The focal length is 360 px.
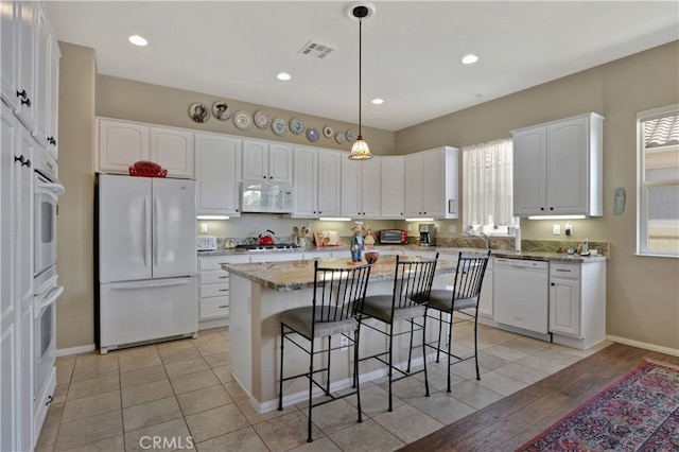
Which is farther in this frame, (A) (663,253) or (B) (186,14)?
(A) (663,253)

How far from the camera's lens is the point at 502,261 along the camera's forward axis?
432cm

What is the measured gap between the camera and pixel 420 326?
10.4ft

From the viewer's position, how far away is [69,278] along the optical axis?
3553 mm

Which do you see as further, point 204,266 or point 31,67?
point 204,266

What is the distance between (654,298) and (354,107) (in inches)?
170

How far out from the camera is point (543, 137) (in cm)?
422

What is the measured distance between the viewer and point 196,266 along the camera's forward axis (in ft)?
13.5

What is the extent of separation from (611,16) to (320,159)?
12.2 ft

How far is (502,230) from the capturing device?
509 centimetres

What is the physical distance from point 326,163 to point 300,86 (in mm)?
1358

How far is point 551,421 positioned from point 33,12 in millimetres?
4034

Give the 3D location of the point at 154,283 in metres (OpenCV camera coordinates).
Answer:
(-1.95, 0.61, 3.79)

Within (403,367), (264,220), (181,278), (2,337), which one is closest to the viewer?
(2,337)

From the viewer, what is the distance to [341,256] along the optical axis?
529 cm

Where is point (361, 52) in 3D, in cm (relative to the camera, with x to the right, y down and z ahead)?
(22, -177, 368)

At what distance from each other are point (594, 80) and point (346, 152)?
11.0ft

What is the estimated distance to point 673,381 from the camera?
2918 millimetres

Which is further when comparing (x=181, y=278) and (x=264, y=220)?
(x=264, y=220)

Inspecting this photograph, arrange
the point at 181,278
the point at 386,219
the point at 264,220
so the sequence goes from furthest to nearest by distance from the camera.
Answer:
the point at 386,219 → the point at 264,220 → the point at 181,278

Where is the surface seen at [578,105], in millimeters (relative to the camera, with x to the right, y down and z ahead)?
(2784, -1401, 4188)

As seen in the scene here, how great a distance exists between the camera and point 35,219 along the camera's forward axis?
79.0 inches

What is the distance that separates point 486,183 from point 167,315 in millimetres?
4501
